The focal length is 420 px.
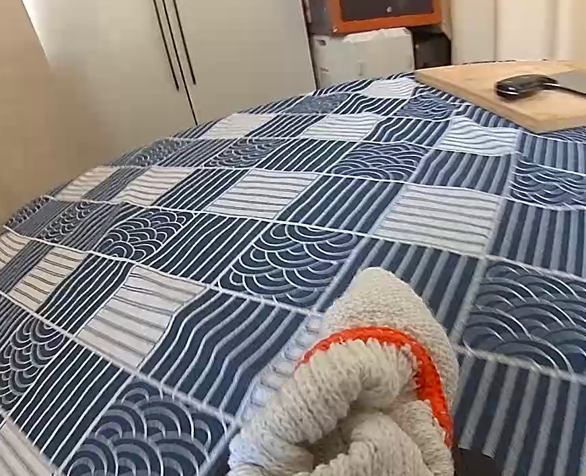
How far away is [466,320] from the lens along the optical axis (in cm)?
19.3

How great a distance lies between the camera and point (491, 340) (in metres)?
0.179

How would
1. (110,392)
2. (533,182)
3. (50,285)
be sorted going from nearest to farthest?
(110,392)
(533,182)
(50,285)

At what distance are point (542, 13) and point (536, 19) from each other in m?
0.031

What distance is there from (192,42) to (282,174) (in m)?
1.272

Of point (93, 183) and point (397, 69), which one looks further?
point (397, 69)

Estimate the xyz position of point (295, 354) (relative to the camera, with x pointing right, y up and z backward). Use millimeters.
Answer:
(0, -57, -199)

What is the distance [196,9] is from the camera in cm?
132.3

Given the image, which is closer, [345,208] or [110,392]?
[110,392]

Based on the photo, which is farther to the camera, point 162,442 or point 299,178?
point 299,178

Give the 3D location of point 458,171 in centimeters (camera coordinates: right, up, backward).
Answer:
(13.2, 5.9, -31.9)

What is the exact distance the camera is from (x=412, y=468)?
65 millimetres

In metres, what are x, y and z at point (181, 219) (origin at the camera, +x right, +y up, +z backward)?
(-0.095, 0.018, -0.345)

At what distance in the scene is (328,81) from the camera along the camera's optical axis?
1.541 m

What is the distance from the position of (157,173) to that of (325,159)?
19.8 centimetres

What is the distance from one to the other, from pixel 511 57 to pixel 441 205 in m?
1.150

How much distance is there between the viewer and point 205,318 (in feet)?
0.775

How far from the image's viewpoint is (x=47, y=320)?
0.907 feet

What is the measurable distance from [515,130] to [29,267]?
0.506 meters

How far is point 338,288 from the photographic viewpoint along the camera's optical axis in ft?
0.763

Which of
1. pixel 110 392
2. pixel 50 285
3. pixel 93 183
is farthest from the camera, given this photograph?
pixel 93 183

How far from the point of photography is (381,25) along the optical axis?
1.311 m

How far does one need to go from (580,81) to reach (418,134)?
1.024 feet
